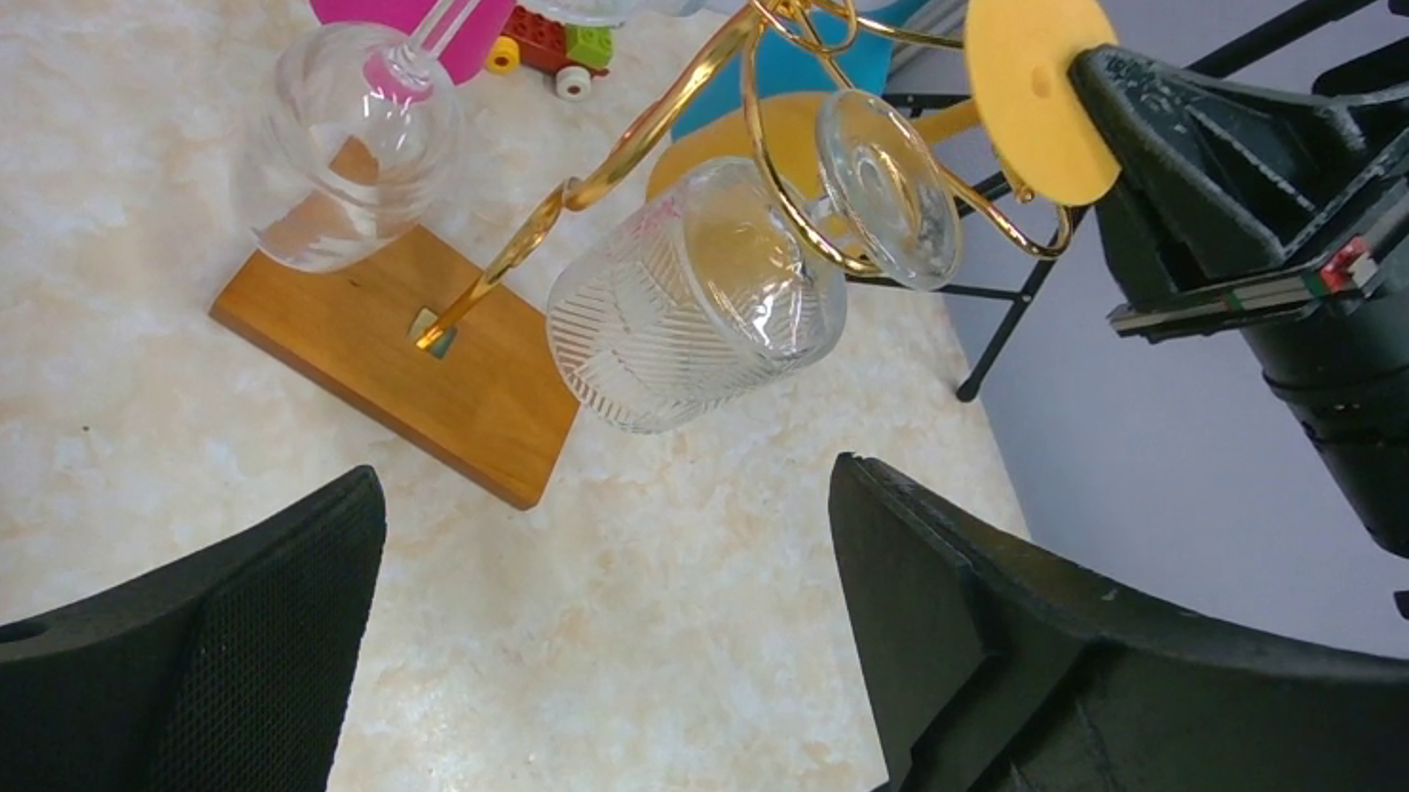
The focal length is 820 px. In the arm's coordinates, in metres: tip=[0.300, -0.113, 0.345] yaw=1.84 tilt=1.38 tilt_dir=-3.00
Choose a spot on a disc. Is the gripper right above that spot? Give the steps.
Disc: at (1037, 19)
Spot straight below the gripper: (246, 669)
Error right in the image ≈ 0.112 m
Error up in the image ≈ 0.146 m
Image right, in the arm's axes = (cos(yaw), sin(yaw)) = (cos(1.84), sin(1.84)) = (-0.266, 0.964)
Image up, in the arm's axes = (-sin(yaw), cos(yaw)) = (-0.964, -0.266)
Move = error right × image right + error up × image up = 0.112 × (-0.266, 0.964) + 0.146 × (-0.964, -0.266) = (-0.171, 0.069) m
Target = tip + move = (0.300, -0.113) + (-0.171, 0.069) = (0.129, -0.044) m
Distance to move = √((-0.171)² + 0.069²) = 0.184 m
Lined up (within 0.02 m)? 0.184 ≥ 0.02, so no
